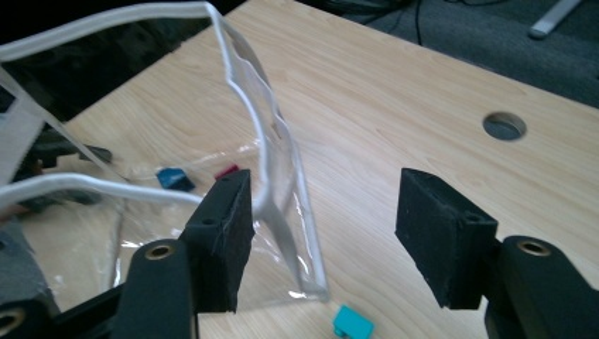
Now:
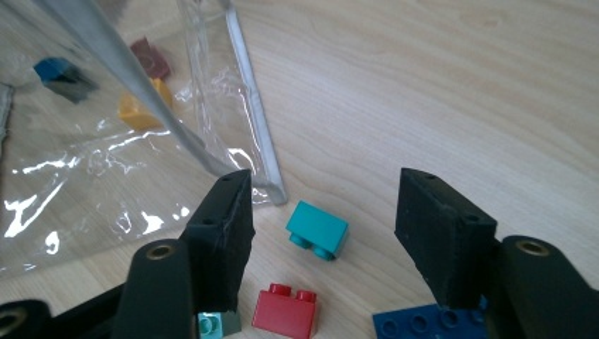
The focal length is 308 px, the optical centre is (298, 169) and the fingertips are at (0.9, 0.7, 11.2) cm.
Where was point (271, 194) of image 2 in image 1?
[321, 295]
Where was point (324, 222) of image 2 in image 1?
[357, 321]
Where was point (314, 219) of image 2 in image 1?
[351, 318]
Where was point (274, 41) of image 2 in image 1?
[324, 174]
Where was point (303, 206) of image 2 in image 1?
[344, 309]
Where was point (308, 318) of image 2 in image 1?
out of view
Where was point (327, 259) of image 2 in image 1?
out of view
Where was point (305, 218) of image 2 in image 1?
[345, 317]
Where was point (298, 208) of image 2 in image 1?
[341, 311]
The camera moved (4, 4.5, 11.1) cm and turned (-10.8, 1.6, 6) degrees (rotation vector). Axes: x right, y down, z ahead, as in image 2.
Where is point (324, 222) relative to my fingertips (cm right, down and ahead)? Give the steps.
Match in image 1: (357, 321)
Lens distortion: small
Without the rotation = (357, 321) rotated by (10.8, -1.6, -6) degrees = (356, 248)
Parallax in x = 356 − 324 = 32 px
Pixels from centre = 356 − 298 = 58 px
Depth = (focal length × move right − pixels from centre × move ahead) / parallax = (308 × 4 − 58 × 11.1) / 32 = (1232 − 643.8) / 32 = 588.2 / 32 = 18.4 cm
Right of the camera = (x − centre x) × depth / focal length = (324 − 298) × 18.4 / 308 = 1.6 cm
Down from the camera = (y − centre y) × depth / focal length = (222 − 169) × 18.4 / 308 = 3.2 cm
Offset = (right, down, depth) − fingertips = (1.6, 3.2, 18.4) − (0.9, 0.7, 11.2) = (0.7, 2.5, 7.2) cm
Is that point where the fingertips would close? no
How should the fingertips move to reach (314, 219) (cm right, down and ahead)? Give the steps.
Match in image 1: (351, 318)
Lens distortion: small
Without the rotation = (351, 318) rotated by (10.8, -1.6, -6) degrees = (350, 246)
Parallax in x = 350 − 314 = 36 px
Pixels from centre = 350 − 298 = 52 px
Depth = (focal length × move right − pixels from centre × move ahead) / parallax = (308 × 4 − 52 × 11.1) / 36 = (1232 − 577.2) / 36 = 654.8 / 36 = 18.2 cm
Right of the camera = (x − centre x) × depth / focal length = (314 − 298) × 18.2 / 308 = 0.9 cm
Down from the camera = (y − centre y) × depth / focal length = (219 − 169) × 18.2 / 308 = 3.0 cm
Offset = (right, down, depth) − fingertips = (0.9, 3.0, 18.2) − (0.9, 0.7, 11.2) = (0.0, 2.3, 7.0) cm
Is that point where the fingertips would close? no
